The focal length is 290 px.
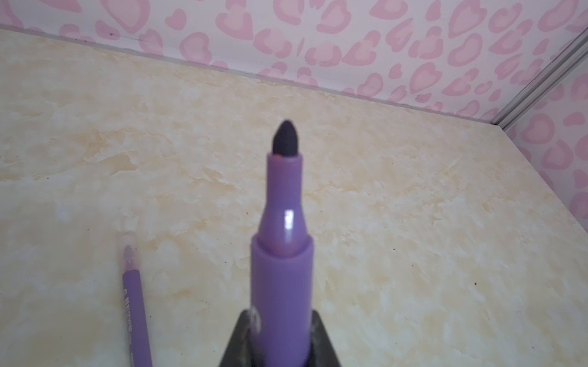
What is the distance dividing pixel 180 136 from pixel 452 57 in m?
0.589

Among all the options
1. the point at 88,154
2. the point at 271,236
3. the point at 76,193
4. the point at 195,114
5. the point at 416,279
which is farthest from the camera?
the point at 195,114

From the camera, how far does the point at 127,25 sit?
0.463 m

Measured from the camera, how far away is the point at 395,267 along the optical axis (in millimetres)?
405

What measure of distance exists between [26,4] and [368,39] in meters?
0.580

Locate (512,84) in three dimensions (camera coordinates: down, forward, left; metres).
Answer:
(-0.228, 0.732, -0.530)

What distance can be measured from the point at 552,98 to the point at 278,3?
0.694m

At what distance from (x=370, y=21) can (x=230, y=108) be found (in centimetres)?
31.0

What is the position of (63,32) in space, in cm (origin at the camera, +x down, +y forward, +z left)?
(-23.7, 45.0, 38.4)

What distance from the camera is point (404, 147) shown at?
0.577 meters

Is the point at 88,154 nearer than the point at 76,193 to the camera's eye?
No

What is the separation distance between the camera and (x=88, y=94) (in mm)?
387

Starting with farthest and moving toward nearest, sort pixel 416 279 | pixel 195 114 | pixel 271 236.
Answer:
1. pixel 195 114
2. pixel 416 279
3. pixel 271 236

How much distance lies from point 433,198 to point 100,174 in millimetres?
498

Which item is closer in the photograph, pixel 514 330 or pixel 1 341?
pixel 1 341

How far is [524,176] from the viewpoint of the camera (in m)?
0.670

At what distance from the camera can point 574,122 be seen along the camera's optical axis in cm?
68.9

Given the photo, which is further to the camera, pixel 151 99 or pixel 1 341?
pixel 151 99

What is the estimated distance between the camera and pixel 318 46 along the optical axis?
0.559 meters

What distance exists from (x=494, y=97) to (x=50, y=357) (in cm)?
93.5

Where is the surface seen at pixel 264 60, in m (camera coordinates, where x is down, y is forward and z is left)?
(-0.228, 0.560, 0.059)

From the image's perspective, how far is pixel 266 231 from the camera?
64mm

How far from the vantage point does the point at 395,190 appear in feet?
1.618
